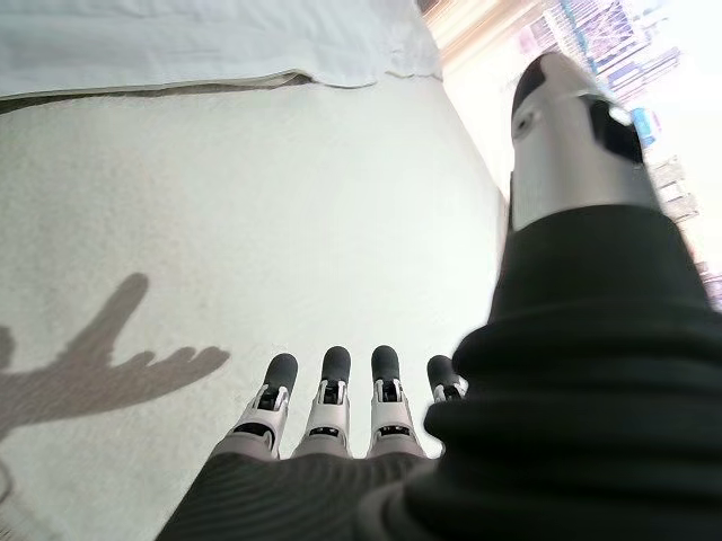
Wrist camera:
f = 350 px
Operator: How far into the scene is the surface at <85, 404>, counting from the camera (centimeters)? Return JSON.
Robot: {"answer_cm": 25.6}
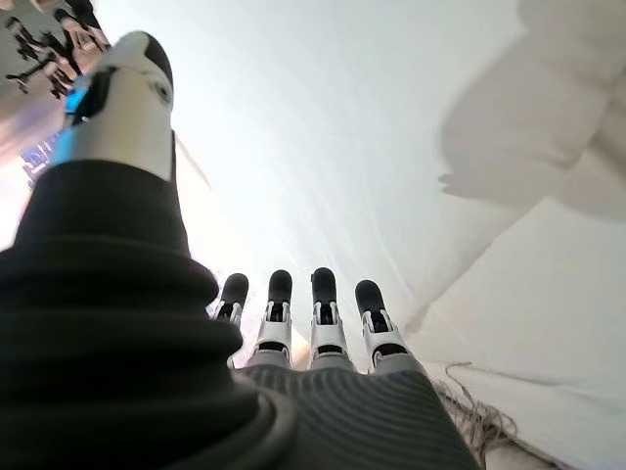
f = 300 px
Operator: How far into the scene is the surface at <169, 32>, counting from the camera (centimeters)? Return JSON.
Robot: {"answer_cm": 35.1}
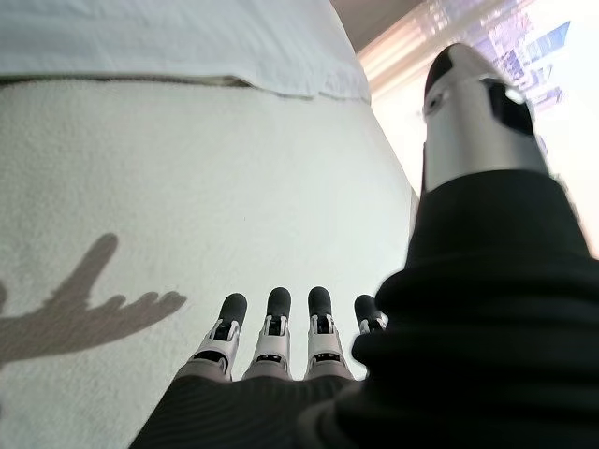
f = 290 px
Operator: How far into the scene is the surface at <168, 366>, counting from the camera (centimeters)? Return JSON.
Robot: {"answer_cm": 27.6}
